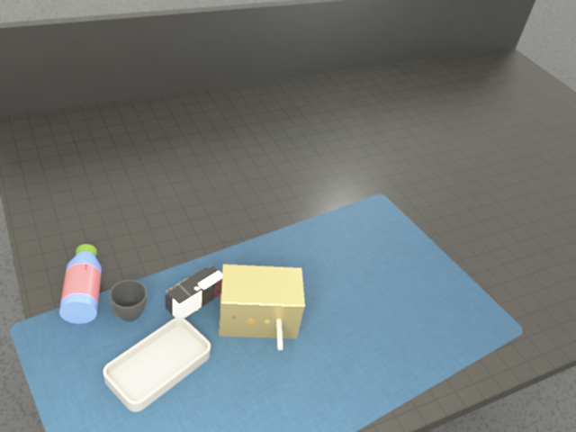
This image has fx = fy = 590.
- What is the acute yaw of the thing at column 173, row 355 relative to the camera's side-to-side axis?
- 47°
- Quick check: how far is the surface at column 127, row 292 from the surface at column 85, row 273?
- 66 mm
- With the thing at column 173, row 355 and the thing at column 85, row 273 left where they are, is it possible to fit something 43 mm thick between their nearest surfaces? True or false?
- true
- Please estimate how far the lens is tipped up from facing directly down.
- 47°
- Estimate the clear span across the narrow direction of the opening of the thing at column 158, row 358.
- 68 mm
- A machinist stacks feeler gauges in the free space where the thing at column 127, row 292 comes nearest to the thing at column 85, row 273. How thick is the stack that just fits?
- 18 mm
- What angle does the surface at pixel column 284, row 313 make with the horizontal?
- 90°
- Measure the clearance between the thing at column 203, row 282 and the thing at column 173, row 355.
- 7 mm
